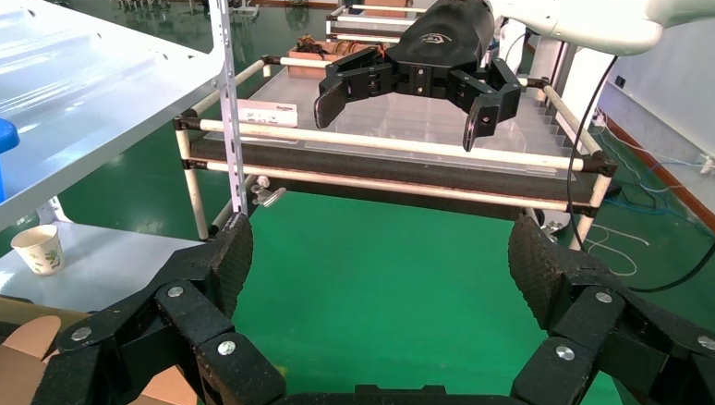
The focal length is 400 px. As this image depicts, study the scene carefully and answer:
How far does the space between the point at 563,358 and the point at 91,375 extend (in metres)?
0.099

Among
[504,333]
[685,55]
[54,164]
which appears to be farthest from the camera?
[685,55]

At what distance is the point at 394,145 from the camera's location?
971mm

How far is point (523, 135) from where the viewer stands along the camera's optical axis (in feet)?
3.722

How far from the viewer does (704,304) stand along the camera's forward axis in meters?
1.677

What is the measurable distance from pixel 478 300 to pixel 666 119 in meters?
2.589

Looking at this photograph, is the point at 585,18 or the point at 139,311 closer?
the point at 139,311

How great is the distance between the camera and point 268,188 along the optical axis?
1.096 metres

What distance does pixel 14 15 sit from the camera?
687 mm

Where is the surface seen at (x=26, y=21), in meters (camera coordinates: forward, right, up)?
(0.677, -0.555, 0.303)

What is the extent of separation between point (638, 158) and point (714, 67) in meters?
0.716

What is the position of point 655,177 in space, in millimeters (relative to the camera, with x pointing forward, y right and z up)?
(2511, 1892, 155)

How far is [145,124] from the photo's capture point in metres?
0.489

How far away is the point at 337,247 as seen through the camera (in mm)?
719

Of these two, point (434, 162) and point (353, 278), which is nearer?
point (353, 278)

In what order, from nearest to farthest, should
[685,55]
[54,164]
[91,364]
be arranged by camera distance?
[91,364] → [54,164] → [685,55]

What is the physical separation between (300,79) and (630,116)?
2522mm

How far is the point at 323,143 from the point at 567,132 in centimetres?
69.0

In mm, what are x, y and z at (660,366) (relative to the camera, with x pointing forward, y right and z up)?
(95, 73, -40)

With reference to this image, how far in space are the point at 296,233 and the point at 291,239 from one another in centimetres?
1.7

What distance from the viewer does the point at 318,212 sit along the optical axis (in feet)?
2.629

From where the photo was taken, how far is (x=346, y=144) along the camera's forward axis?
100.8cm

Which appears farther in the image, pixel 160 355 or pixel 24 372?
pixel 24 372
